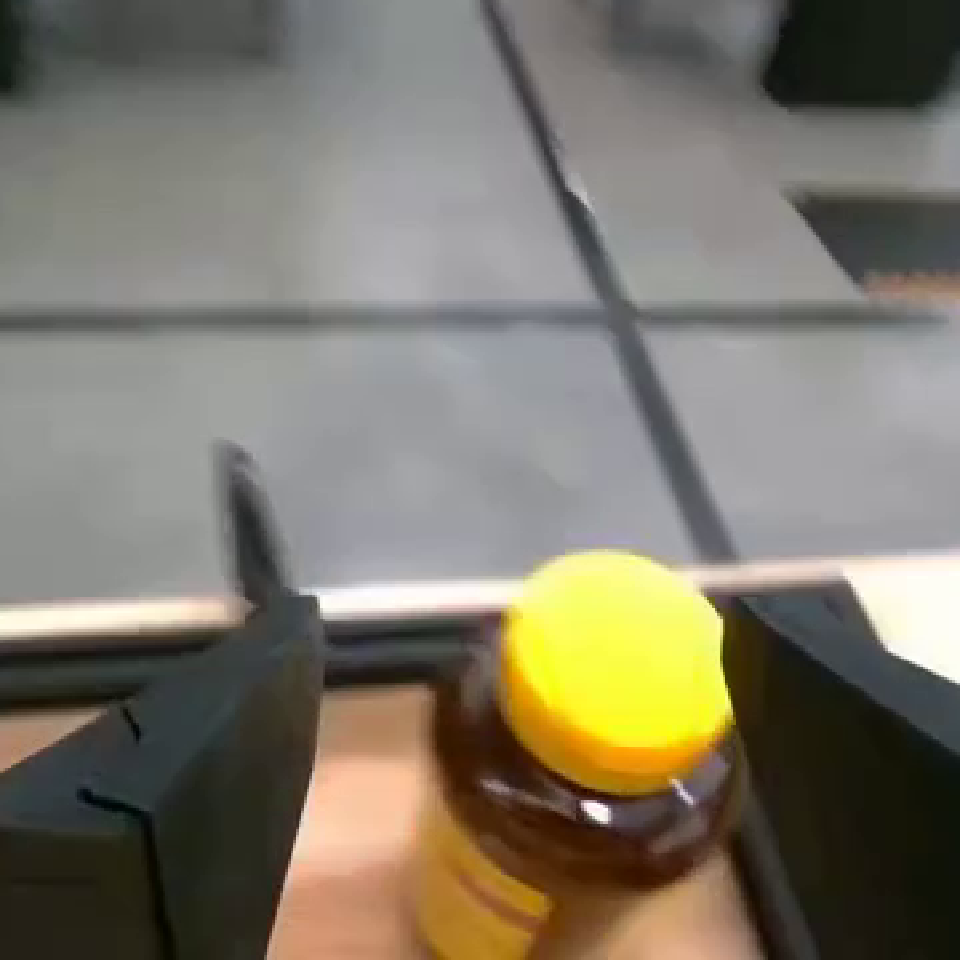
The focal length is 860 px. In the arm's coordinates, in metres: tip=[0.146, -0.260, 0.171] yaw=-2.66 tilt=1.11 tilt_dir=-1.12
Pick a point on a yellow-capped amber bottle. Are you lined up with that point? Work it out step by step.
Yellow-capped amber bottle: at (582, 716)
Going straight down, the gripper lands at: (484, 854)
Error right in the image ≈ 0.015 m
Error up in the image ≈ 0.010 m
Image right, in the arm's axes = (cos(yaw), sin(yaw)) = (cos(-2.66), sin(-2.66)) = (-0.886, -0.463)
Image up, in the arm's axes = (-sin(yaw), cos(yaw)) = (0.463, -0.886)
Move = error right * image right + error up * image up = 0.015 * (-0.886, -0.463) + 0.010 * (0.463, -0.886) = (-0.009, -0.016) m
New position = tip + move = (0.146, -0.260) + (-0.009, -0.016) = (0.137, -0.276) m
Distance to move = sqrt((-0.009)^2 + (-0.016)^2) = 0.018 m
Lined up (within 0.02 m)? 0.018 < 0.02, so yes
